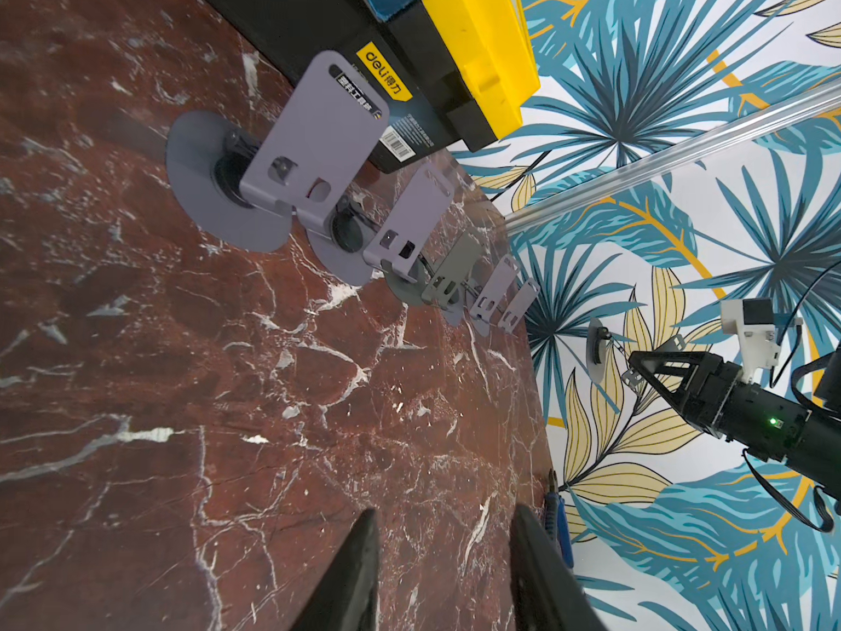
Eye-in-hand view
The along-axis distance from the fingertips to the yellow label works out to 10.9 inches.
The lateral offset of the yellow label from the gripper fingertips is 2.2 inches to the left.
